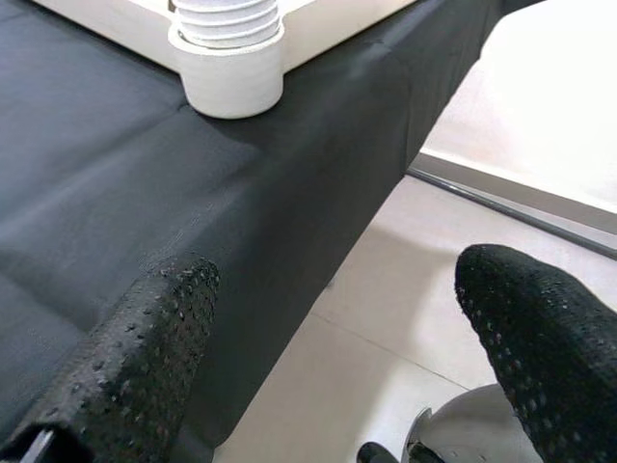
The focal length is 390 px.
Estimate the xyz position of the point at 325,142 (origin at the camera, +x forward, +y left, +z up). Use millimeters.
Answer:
(220, -7, 51)

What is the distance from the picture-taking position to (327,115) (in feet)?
0.75

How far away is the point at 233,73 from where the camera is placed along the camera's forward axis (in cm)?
20.0

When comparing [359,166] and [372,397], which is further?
[372,397]

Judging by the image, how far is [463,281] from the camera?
9.9cm

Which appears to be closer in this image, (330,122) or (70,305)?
(70,305)

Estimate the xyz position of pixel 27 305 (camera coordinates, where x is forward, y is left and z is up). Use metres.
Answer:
(0.143, 0.107, -0.027)

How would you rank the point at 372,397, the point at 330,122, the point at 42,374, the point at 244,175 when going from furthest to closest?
the point at 372,397, the point at 330,122, the point at 244,175, the point at 42,374

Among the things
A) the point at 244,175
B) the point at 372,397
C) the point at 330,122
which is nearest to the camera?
the point at 244,175

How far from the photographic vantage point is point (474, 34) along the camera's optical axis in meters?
0.39

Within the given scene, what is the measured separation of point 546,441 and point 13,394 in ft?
0.49

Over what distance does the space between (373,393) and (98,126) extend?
0.77 m

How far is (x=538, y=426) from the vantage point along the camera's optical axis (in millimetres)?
68

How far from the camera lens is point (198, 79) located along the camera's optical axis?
206mm

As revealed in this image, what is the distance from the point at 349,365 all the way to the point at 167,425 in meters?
0.84

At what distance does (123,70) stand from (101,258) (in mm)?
152

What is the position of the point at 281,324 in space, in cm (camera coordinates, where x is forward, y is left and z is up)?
(22.5, 1.8, -5.4)

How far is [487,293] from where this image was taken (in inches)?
3.45

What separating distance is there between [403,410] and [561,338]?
2.720ft

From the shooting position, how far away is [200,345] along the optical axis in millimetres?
83

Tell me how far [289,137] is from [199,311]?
5.76 inches

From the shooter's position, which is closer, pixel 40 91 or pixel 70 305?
pixel 70 305

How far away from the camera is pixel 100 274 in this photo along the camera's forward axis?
0.502 feet
